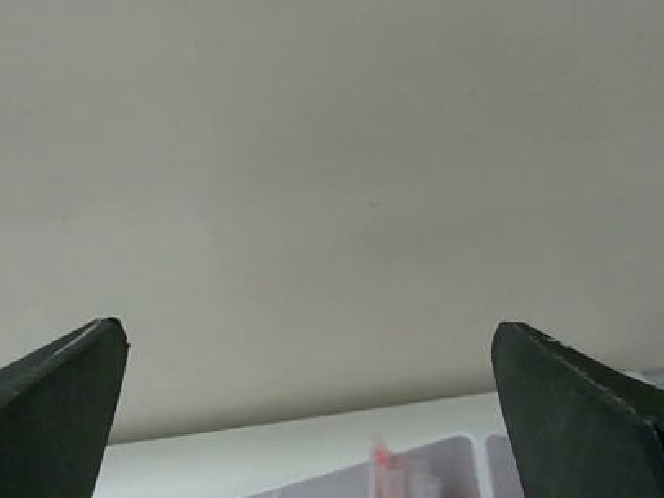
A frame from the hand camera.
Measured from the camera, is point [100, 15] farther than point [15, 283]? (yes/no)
no
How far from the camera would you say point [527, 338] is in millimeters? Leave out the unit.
129
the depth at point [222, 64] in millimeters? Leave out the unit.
316
